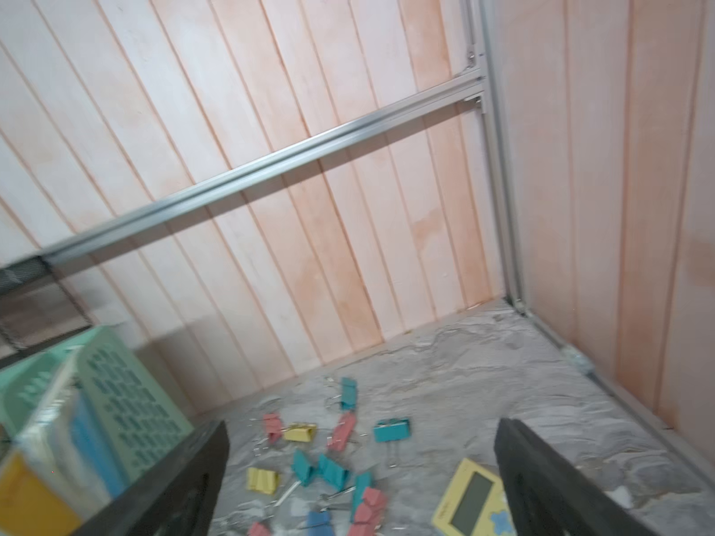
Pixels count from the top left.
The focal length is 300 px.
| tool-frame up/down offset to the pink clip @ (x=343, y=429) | down: 13 inches |
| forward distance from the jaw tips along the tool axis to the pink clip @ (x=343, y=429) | 10 inches |
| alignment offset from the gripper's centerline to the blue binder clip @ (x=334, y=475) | left: 2 inches / down: 13 inches |
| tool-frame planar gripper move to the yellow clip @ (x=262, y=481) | left: 6 inches / down: 14 inches |
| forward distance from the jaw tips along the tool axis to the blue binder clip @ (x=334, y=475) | 7 inches |
